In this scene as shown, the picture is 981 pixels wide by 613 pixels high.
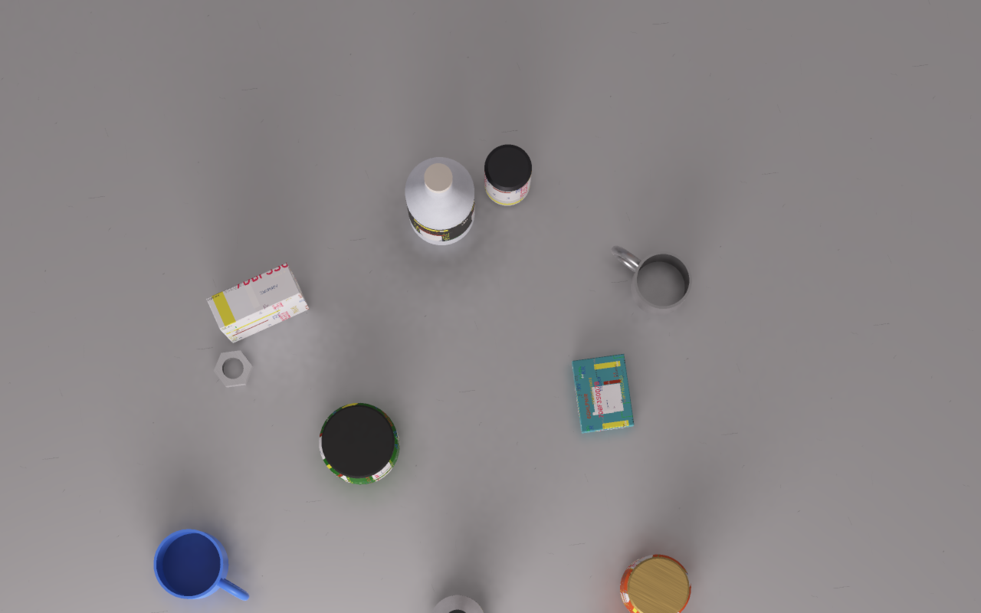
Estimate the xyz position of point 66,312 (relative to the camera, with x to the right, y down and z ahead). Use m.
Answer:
(-0.487, 0.007, 3.623)

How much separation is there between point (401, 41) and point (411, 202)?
0.291 m

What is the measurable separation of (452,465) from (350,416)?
0.160 m

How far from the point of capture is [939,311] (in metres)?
3.626

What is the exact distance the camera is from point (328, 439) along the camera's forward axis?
3.507 m

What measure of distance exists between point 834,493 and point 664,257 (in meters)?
0.335

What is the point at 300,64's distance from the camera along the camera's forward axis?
365.1cm

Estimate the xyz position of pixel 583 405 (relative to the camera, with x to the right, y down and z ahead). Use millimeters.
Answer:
(106, 113, 3580)

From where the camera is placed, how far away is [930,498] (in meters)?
3.605

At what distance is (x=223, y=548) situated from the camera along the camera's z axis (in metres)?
3.581

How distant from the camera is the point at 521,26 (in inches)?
143.92

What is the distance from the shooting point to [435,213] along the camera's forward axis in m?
3.423

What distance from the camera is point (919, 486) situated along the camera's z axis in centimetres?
360.7

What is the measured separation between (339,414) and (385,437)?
57mm
